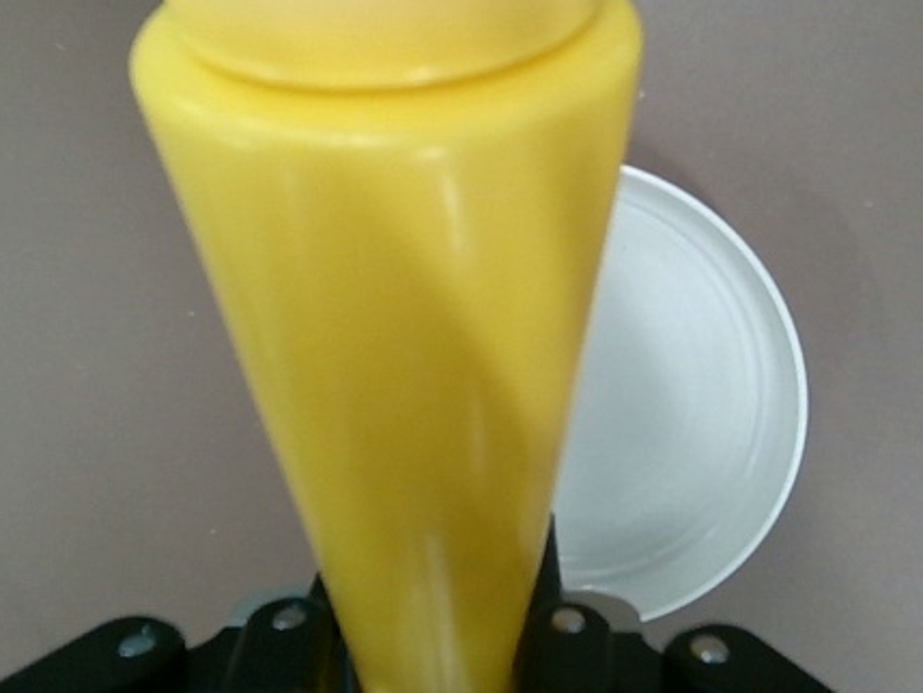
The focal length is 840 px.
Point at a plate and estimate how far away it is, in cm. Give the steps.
Pixel: (691, 397)
Opposite edges: (648, 619), (729, 227)
Apparent size = √((729 - 648)² + (619 - 227)²) = 400 px
Physical size ≈ 16.4 cm
Distance from the camera = focal length · physical size / apparent size = 840 · 16.4 / 400 = 34.4 cm
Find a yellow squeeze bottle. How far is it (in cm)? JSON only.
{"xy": [390, 48], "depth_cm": 6.7}
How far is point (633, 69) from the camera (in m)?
0.23
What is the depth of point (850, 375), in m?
0.34
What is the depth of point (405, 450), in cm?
8.5
